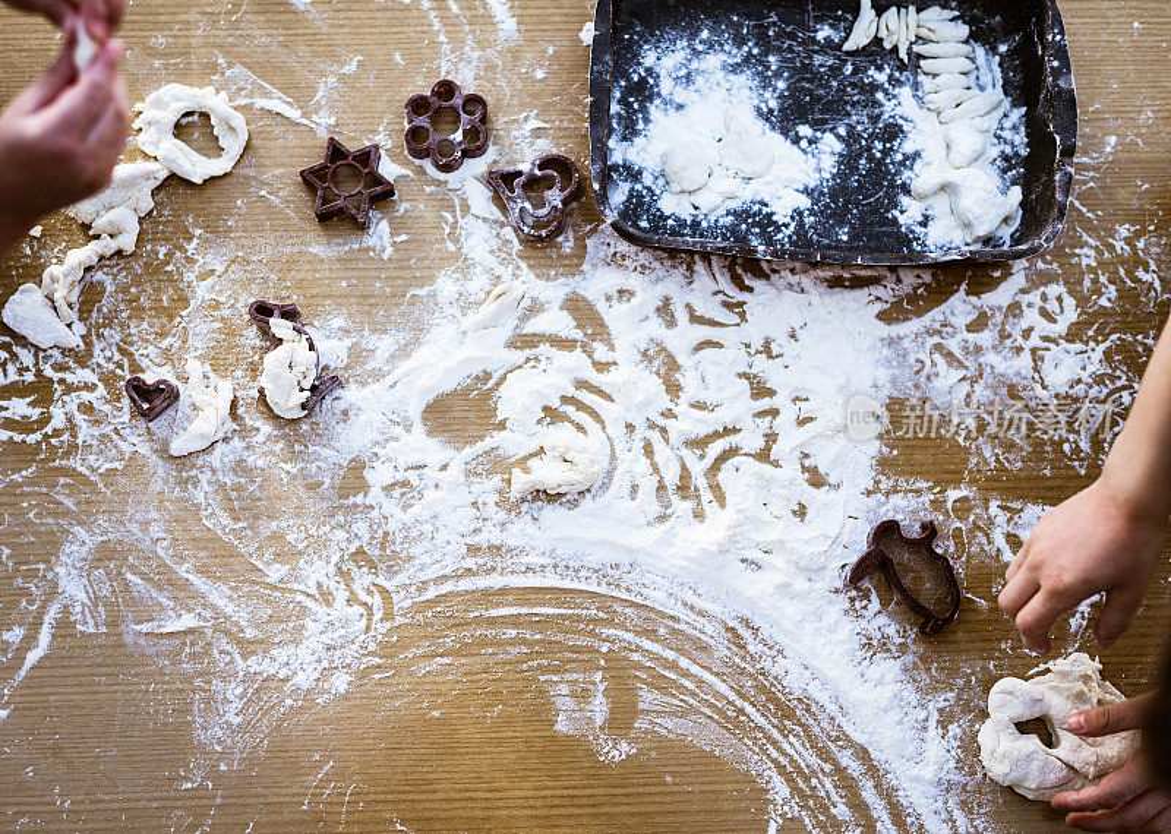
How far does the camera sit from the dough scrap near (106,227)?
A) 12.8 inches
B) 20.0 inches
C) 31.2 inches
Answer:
C
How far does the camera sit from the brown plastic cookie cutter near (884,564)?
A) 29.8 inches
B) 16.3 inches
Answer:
A
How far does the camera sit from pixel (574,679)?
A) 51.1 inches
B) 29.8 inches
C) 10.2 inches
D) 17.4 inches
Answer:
B
